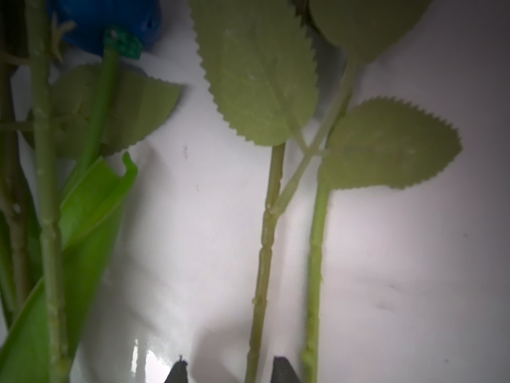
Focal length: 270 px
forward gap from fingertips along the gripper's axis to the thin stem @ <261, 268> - 2.0cm
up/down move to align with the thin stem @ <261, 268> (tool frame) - up 3.2cm
